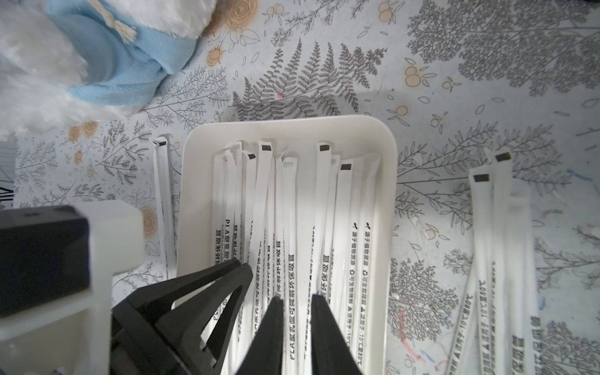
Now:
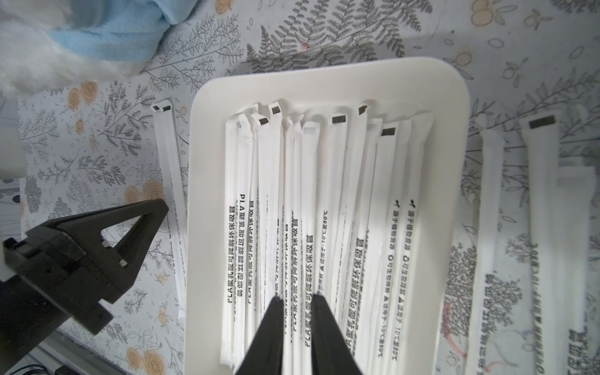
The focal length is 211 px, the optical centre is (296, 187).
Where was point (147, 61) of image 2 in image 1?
[145, 103]
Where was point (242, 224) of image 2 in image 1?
[227, 246]
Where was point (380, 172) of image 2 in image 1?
[341, 200]
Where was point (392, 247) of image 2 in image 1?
[353, 263]
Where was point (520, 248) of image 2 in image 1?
[453, 261]
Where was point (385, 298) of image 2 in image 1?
[349, 308]
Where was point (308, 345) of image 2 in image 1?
[286, 356]
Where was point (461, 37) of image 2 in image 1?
[399, 94]
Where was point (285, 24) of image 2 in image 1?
[264, 77]
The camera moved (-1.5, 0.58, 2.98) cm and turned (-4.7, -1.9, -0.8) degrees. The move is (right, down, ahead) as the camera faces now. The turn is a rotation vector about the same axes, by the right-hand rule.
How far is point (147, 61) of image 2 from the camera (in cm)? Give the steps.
Match in image 1: (145, 103)
Lens distortion: small, but non-square pixels can throw off triangulation
Depth ≈ 22.2 cm
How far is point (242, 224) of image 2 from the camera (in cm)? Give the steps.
Match in image 1: (227, 246)
Lens distortion: small
Without the rotation = (227, 246) rotated by (4.7, 1.9, 0.8) degrees = (235, 226)
Shift in x = 235 - 242 = -7 px, too small to triangulate
Depth ≈ 19.5 cm
